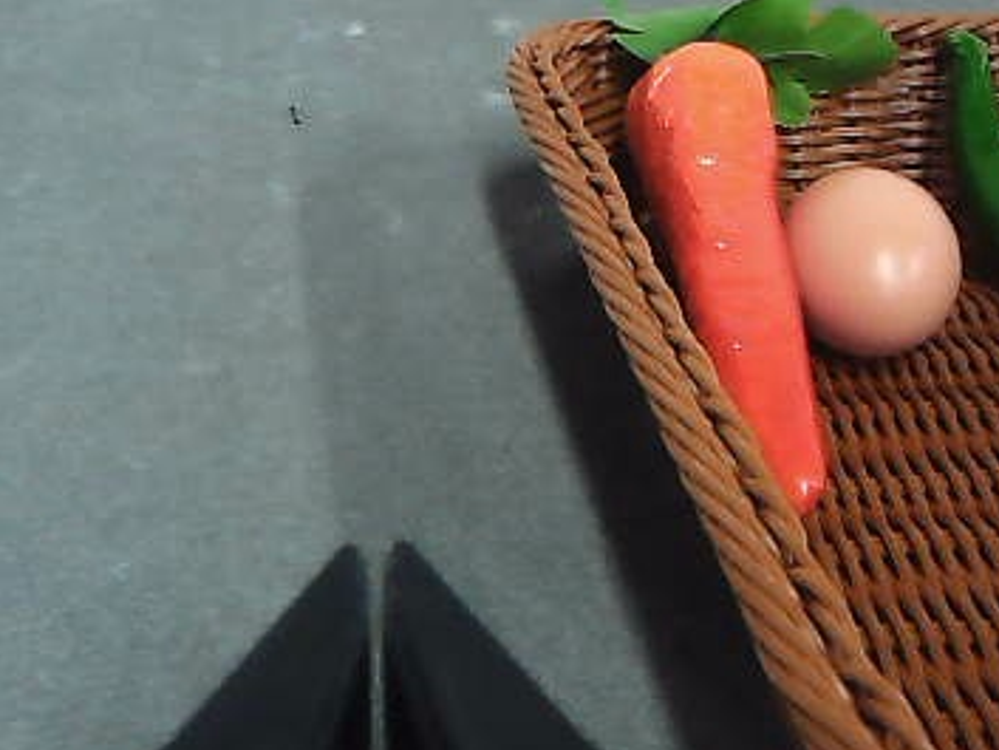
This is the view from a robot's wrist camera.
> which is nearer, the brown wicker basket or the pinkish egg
brown wicker basket
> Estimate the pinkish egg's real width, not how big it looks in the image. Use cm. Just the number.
4.1
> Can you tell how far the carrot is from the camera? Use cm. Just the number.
31.1
